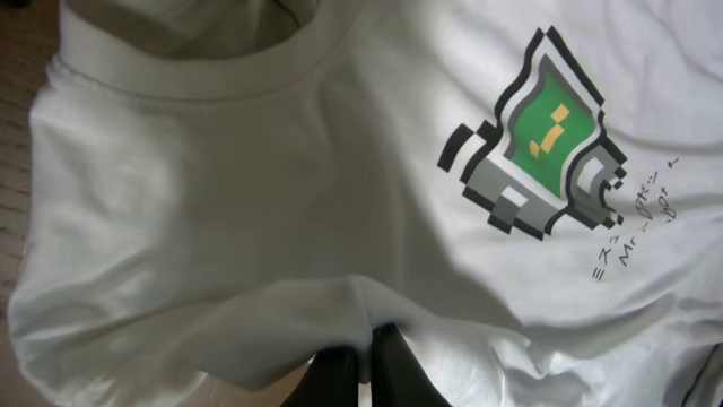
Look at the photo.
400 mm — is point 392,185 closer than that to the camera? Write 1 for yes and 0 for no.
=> 1
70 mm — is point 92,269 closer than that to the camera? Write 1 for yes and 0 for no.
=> 0
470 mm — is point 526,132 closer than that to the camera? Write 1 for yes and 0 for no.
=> 1
